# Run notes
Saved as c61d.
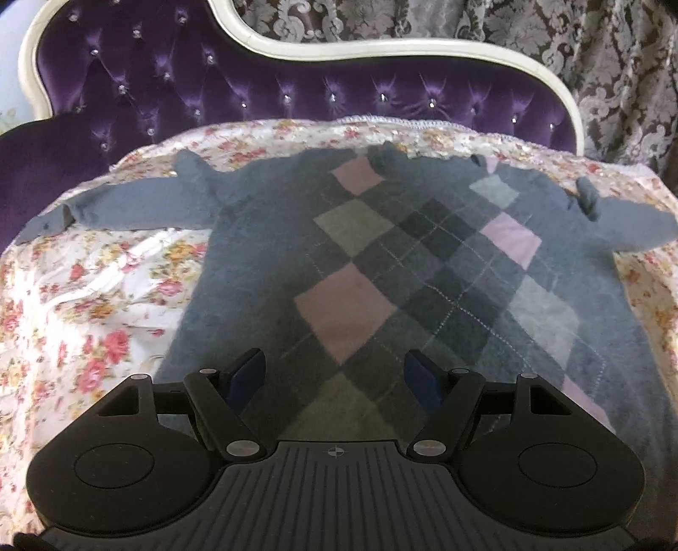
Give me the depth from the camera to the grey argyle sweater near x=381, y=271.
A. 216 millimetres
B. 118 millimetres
A.
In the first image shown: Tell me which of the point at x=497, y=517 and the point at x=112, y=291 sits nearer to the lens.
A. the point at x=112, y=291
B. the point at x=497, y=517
B.
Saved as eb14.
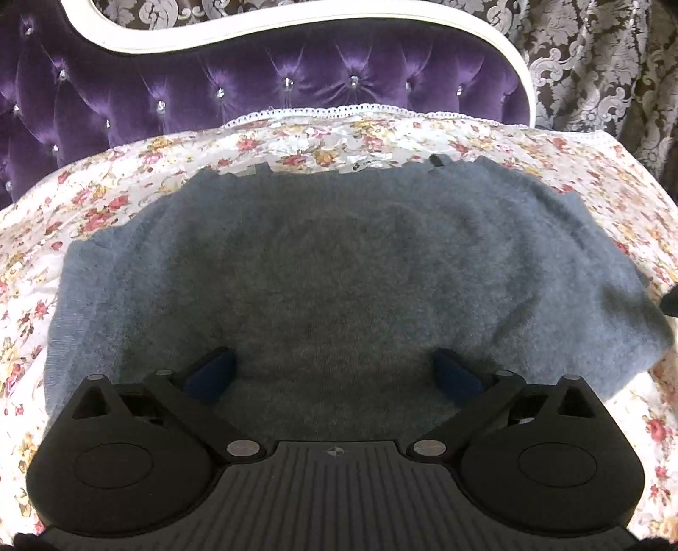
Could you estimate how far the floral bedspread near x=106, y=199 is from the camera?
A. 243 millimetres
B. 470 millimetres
A.
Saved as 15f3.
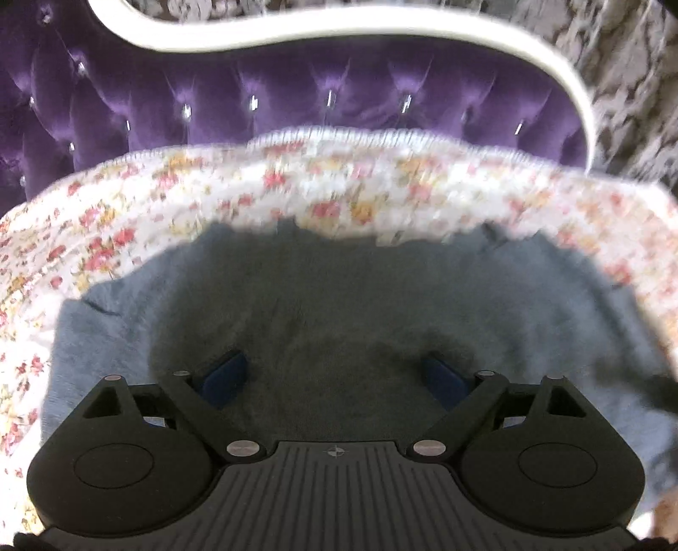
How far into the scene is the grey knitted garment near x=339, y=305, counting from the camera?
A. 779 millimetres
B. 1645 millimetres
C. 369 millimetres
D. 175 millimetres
D.
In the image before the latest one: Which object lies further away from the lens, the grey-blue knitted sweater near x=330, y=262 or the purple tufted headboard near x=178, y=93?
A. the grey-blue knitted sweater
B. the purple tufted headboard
B.
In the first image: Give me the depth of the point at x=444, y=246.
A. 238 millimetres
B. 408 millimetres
A.
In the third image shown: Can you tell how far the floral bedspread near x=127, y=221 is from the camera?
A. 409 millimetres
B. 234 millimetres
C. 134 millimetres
B.
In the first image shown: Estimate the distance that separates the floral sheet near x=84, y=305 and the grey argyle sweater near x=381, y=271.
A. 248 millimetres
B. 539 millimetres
A.
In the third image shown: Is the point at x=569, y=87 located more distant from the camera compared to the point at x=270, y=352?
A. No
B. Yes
B.
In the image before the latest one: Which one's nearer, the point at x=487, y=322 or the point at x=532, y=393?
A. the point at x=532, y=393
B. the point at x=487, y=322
A.
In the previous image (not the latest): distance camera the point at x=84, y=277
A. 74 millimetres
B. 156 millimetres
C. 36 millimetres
B.
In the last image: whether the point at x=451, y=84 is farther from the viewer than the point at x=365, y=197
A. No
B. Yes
B.
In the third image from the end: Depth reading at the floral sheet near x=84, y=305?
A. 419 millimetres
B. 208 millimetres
B.
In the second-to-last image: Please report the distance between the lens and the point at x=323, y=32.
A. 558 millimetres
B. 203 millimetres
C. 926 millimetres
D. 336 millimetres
D.
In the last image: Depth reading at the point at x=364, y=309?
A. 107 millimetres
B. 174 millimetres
B.
